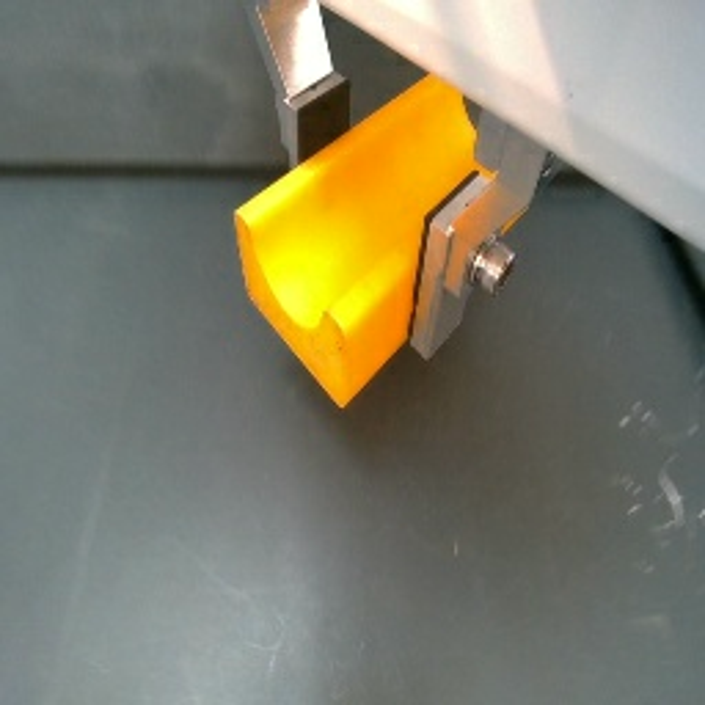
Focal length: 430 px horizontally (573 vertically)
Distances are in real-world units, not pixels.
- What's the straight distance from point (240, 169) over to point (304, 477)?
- approx. 5.2in
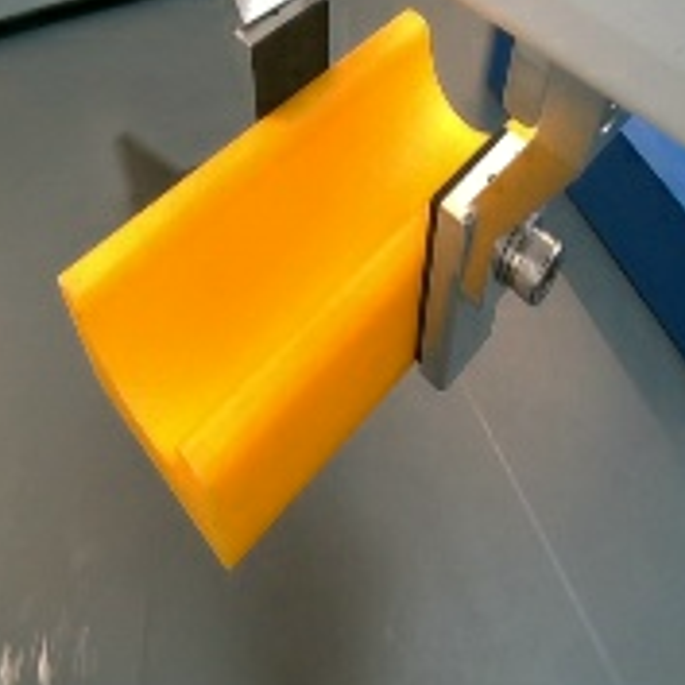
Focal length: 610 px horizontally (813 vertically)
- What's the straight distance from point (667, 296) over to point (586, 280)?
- approx. 1.6in
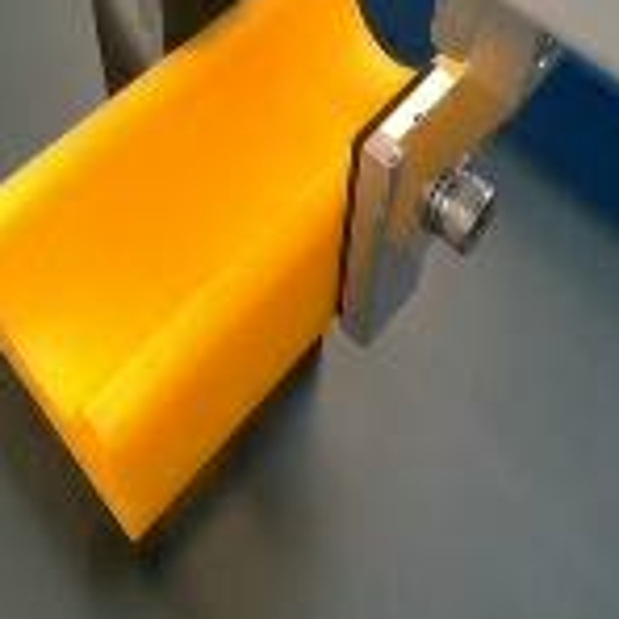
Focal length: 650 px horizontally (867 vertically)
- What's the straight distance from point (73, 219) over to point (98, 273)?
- approx. 0.4in
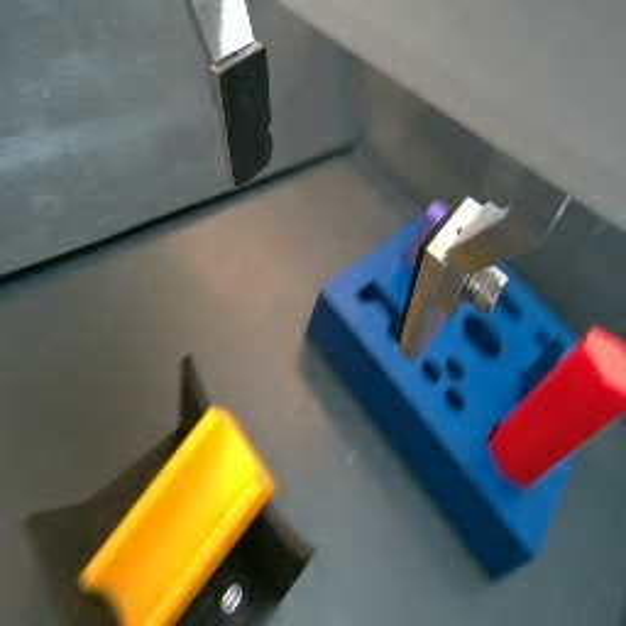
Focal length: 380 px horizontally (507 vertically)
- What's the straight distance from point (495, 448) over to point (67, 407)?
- approx. 13.1in
